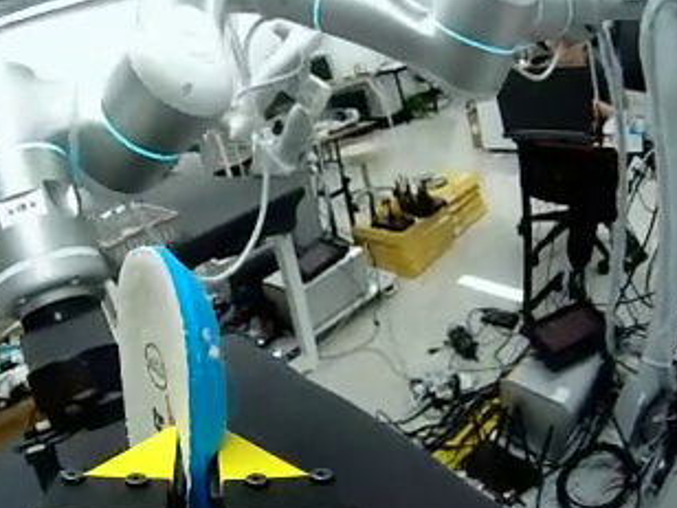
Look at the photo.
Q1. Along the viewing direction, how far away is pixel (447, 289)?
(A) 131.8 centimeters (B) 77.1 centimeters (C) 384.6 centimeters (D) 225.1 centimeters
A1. D

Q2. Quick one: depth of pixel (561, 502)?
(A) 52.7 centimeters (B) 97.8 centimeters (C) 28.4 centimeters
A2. B

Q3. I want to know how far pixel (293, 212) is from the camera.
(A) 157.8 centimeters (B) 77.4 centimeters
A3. A

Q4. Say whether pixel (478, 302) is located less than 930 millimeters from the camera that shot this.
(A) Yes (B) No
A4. B

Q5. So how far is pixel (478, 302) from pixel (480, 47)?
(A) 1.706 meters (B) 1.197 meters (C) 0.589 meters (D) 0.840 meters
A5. A

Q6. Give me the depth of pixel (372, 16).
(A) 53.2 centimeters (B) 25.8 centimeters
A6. A

